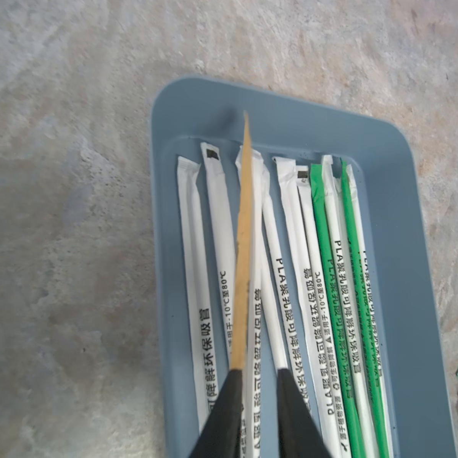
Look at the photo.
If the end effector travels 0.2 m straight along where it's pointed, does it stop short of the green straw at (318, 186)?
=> no
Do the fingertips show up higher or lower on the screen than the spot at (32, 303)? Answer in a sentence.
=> The fingertips are lower in the shot.
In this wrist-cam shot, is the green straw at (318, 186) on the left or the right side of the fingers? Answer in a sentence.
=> Horizontally, the green straw at (318, 186) is offset from the gripper to the right.
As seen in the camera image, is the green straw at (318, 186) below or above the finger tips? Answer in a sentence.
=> In the camera image, the green straw at (318, 186) is above the finger tips.
